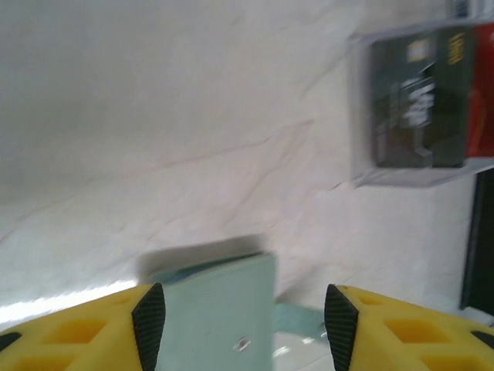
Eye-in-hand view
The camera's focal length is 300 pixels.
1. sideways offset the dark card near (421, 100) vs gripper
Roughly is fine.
Right by 5 inches.
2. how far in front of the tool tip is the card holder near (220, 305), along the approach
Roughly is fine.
2 inches.
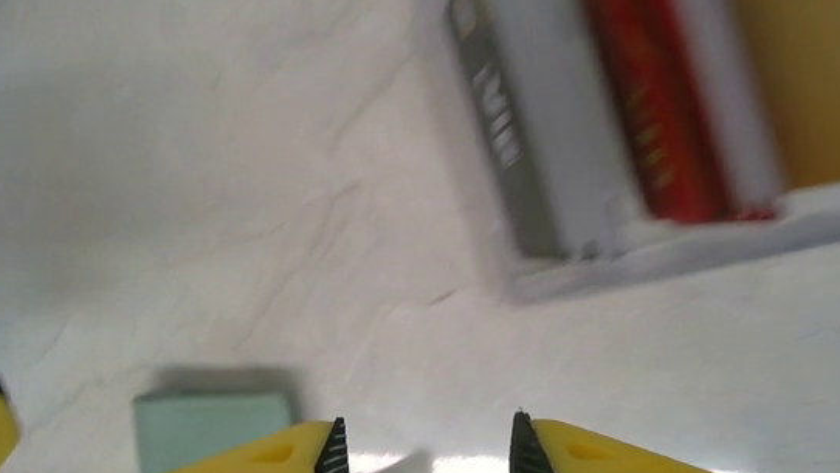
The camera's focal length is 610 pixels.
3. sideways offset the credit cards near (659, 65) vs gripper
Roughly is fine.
Right by 2 inches.
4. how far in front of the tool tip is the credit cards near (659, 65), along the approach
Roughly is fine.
3 inches.
